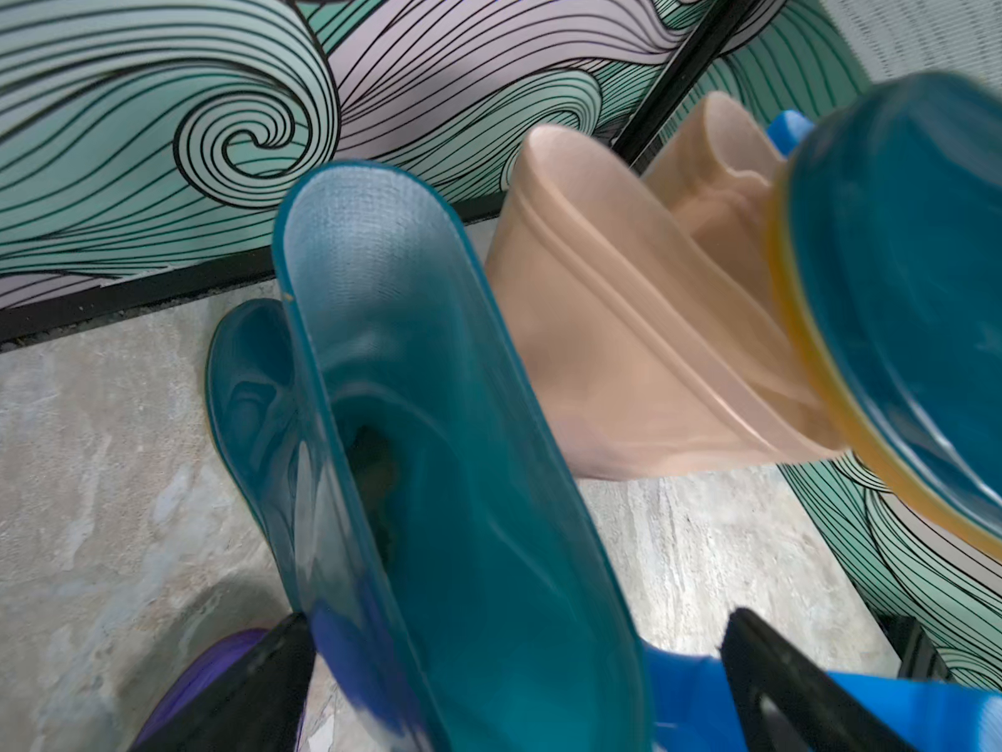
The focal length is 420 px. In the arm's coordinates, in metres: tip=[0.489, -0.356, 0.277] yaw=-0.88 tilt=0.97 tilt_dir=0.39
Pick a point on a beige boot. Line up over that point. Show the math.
Beige boot: pixel (671, 387)
Going straight down, the gripper lands at: (377, 604)
Gap right in the picture ≈ 0.078 m
Gap up in the picture ≈ 0.077 m
Picture right, in the arm's axes = (cos(yaw), sin(yaw)) = (cos(-0.88), sin(-0.88)) = (0.637, -0.771)
Picture up, in the arm's axes = (-sin(yaw), cos(yaw)) = (0.771, 0.637)
Move = gap right × picture right + gap up × picture up = 0.078 × (0.637, -0.771) + 0.077 × (0.771, 0.637) = (0.109, -0.011) m
Goal = tip + move = (0.489, -0.356) + (0.109, -0.011) = (0.598, -0.367) m
Distance to move = √(0.109² + (-0.011)²) = 0.110 m
Lined up before moving (within 0.02 m)? 0.110 ≥ 0.02, so no
